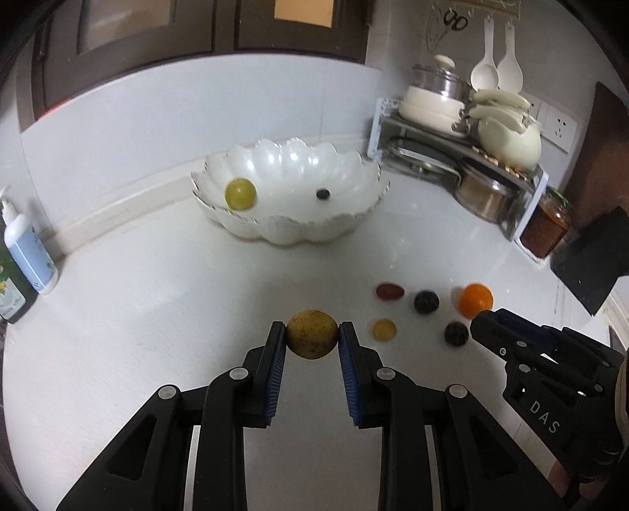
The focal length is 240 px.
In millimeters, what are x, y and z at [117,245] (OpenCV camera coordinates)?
(-303, -32, 286)

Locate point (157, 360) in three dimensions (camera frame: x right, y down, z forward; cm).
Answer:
(-14.6, 8.9, 18.4)

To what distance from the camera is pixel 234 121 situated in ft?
1.178

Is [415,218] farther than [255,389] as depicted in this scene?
Yes

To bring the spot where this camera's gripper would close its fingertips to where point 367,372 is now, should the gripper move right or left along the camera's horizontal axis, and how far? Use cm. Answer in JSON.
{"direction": "right", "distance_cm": 2.1}

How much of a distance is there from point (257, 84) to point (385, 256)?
36.3 centimetres

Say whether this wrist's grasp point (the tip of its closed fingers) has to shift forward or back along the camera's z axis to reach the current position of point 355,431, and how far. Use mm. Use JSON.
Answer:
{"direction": "forward", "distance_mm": 30}

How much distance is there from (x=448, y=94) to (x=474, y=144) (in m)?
0.122

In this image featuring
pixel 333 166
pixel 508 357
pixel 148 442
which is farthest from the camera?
pixel 333 166

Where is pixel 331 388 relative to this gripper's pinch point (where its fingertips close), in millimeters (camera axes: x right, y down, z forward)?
(16, 68, 56)

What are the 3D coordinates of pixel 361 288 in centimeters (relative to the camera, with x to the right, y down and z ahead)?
(5.5, 2.5, 26.7)

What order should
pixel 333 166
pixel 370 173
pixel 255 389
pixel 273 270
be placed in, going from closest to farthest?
pixel 255 389, pixel 273 270, pixel 370 173, pixel 333 166

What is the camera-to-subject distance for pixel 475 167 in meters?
0.380

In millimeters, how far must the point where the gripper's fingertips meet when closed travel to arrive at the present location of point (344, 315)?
116

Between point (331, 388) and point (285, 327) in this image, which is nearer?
point (285, 327)

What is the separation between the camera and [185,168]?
0.357m

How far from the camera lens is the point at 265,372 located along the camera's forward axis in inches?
3.18

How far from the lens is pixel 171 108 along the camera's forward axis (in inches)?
10.78

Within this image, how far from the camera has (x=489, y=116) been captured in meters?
0.293

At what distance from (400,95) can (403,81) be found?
4.5 cm

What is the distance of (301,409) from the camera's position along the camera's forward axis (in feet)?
0.564

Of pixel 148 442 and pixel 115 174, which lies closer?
pixel 148 442

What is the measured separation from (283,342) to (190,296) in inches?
7.01

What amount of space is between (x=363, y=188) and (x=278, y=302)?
223 millimetres

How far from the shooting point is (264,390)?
73 mm

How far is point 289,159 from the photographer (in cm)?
42.0

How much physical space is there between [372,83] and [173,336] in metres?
0.642
